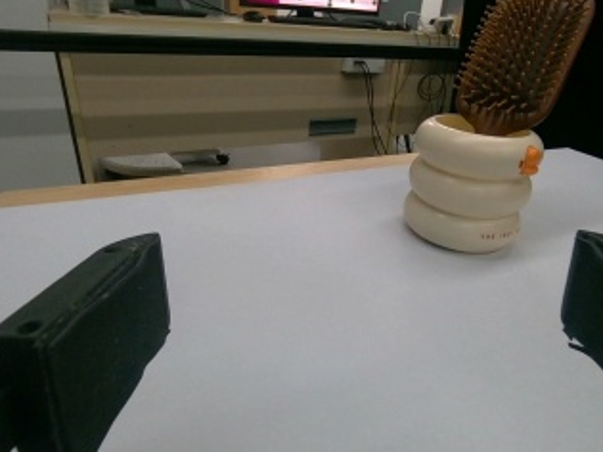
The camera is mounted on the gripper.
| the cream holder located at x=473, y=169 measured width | 9.7 cm |
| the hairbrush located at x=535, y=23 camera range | 33.1 cm |
